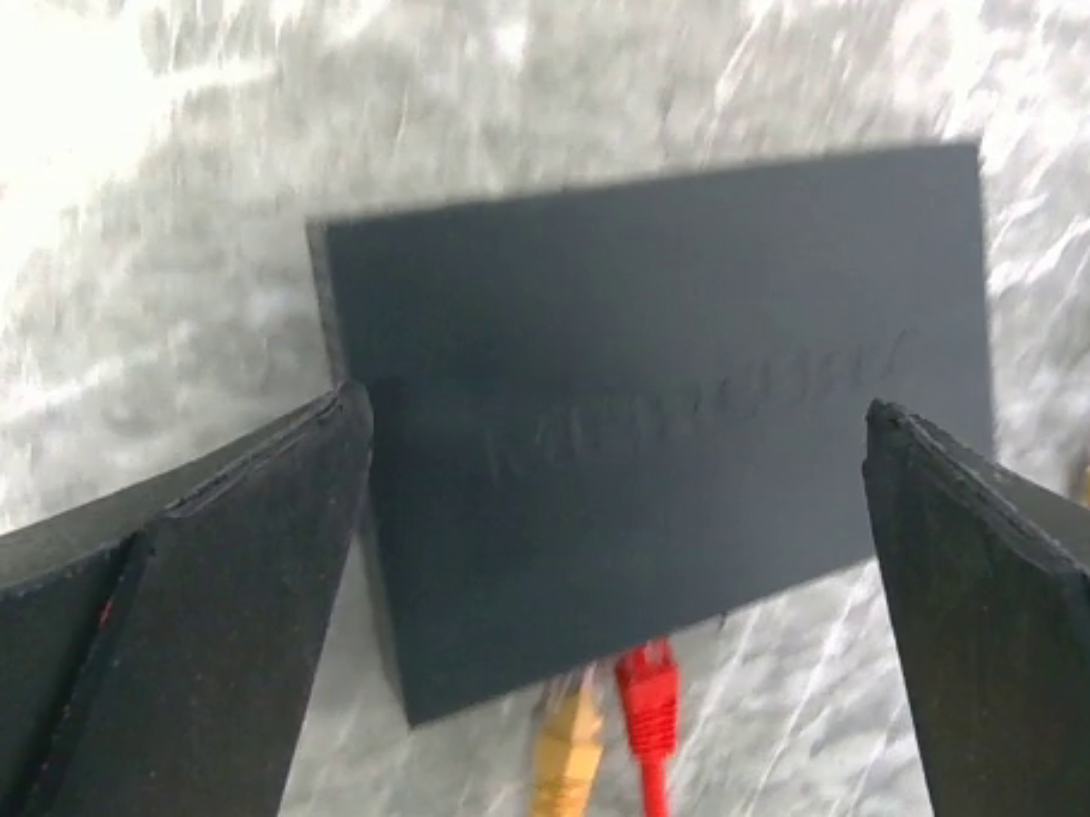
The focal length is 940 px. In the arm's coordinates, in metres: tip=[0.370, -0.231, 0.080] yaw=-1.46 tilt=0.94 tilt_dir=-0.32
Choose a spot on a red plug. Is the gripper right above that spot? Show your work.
Red plug: at (648, 672)
Going straight down, the gripper lands at: (523, 385)
Offset right in the picture ≈ 0.035 m
Offset up in the picture ≈ -0.068 m
Picture right, in the arm's axes = (cos(yaw), sin(yaw)) = (cos(-1.46), sin(-1.46)) = (0.111, -0.994)
Picture up, in the arm's axes = (-sin(yaw), cos(yaw)) = (0.994, 0.111)
Move = offset right × picture right + offset up × picture up = 0.035 × (0.111, -0.994) + (-0.068) × (0.994, 0.111) = (-0.064, -0.042) m
Target = tip + move = (0.370, -0.231) + (-0.064, -0.042) = (0.306, -0.273) m
Length of the move = √((-0.064)² + (-0.042)²) = 0.077 m
Lined up (within 0.02 m)? 0.077 ≥ 0.02, so no
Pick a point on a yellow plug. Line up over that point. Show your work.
Yellow plug: at (568, 753)
Going straight down, the gripper lands at: (523, 385)
Offset right in the picture ≈ 0.016 m
Offset up in the picture ≈ -0.083 m
Picture right, in the arm's axes = (cos(yaw), sin(yaw)) = (cos(-1.46), sin(-1.46)) = (0.111, -0.994)
Picture up, in the arm's axes = (-sin(yaw), cos(yaw)) = (0.994, 0.111)
Move = offset right × picture right + offset up × picture up = 0.016 × (0.111, -0.994) + (-0.083) × (0.994, 0.111) = (-0.081, -0.025) m
Target = tip + move = (0.370, -0.231) + (-0.081, -0.025) = (0.289, -0.256) m
Length of the move = √((-0.081)² + (-0.025)²) = 0.085 m
Lined up before the move (within 0.02 m)? 0.085 ≥ 0.02, so no
